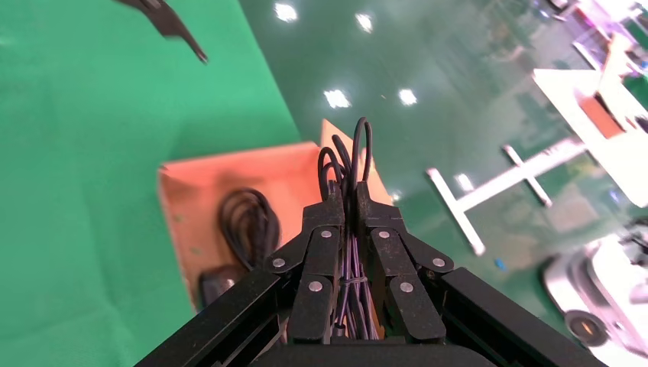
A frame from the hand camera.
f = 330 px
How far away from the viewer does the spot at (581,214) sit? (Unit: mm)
2650mm
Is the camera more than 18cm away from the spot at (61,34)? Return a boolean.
true
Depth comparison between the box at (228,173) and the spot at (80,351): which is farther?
the box at (228,173)
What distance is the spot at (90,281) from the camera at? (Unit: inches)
10.6in
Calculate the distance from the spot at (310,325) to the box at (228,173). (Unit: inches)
11.7in
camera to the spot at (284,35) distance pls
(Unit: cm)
178.3cm
